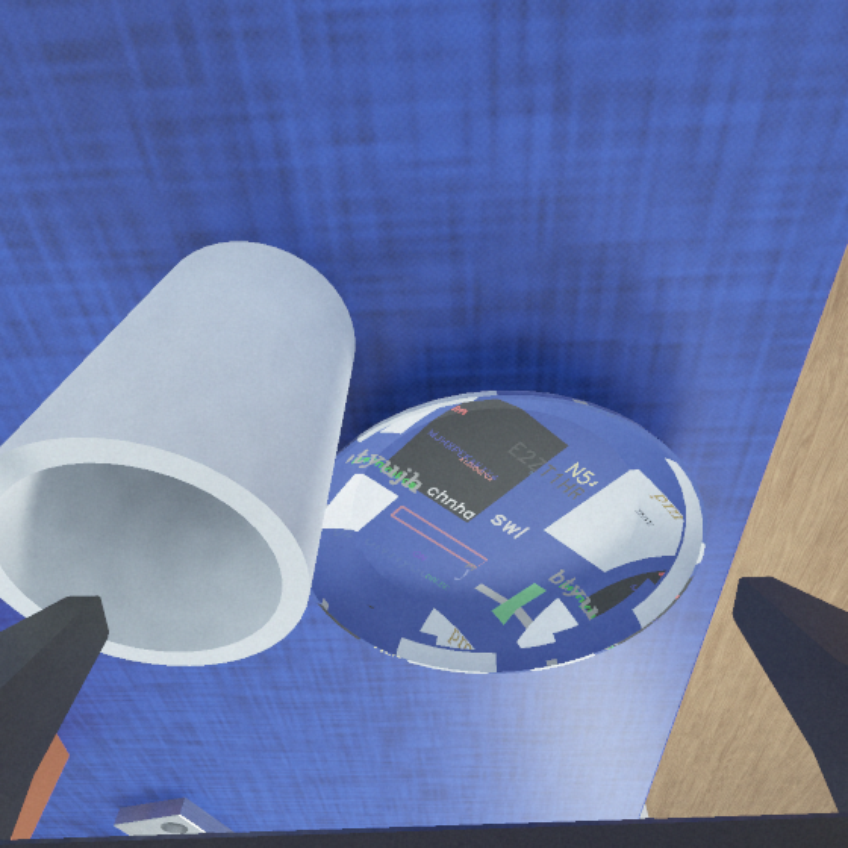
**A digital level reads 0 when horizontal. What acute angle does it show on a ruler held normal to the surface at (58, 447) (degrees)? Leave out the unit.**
89

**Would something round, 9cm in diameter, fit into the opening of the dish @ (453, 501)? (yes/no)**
Yes

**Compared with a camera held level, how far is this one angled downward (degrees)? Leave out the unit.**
53

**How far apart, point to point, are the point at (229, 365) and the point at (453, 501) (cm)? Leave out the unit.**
11

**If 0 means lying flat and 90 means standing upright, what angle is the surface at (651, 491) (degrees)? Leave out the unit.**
37

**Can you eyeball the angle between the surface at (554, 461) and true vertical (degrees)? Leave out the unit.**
90

